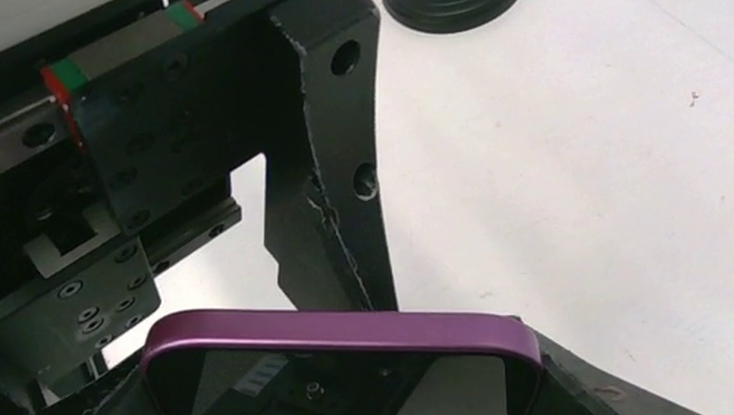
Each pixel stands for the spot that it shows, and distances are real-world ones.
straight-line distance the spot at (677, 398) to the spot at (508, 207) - 14.3 cm.
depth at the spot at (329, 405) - 10.9 cm.
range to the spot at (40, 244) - 12.9 cm.
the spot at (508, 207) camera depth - 39.6 cm.
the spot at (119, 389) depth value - 9.8 cm.
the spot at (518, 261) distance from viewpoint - 37.7 cm.
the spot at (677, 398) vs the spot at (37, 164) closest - The spot at (37, 164).
